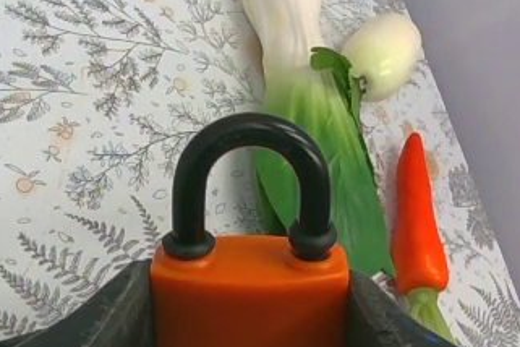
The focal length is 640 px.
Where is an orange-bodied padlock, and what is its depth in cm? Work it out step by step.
Location: (248, 307)
Endpoints: (151, 275), (347, 275)
Span in the image = 347 - 151 = 196 px
True span ≈ 4.0 cm
Distance from the camera = focal length × true span / span in the image = 640 × 4.0 / 196 = 13.1 cm
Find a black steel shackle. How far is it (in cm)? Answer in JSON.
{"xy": [242, 130], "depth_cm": 12.5}
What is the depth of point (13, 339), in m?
0.28
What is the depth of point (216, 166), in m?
0.42
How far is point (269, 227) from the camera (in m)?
0.42
